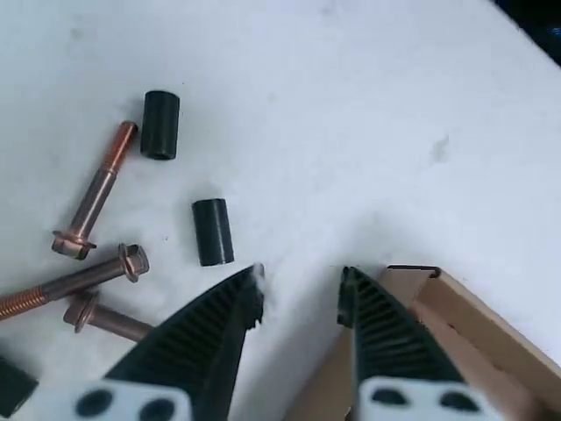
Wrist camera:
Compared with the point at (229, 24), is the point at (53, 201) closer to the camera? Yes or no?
yes
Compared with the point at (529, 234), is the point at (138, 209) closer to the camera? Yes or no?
yes
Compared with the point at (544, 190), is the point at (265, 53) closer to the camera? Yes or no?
yes
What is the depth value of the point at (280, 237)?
approximately 227 millimeters
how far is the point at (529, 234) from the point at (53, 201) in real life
approximately 292 millimeters
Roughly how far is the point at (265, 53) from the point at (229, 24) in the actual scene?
approximately 26 millimeters
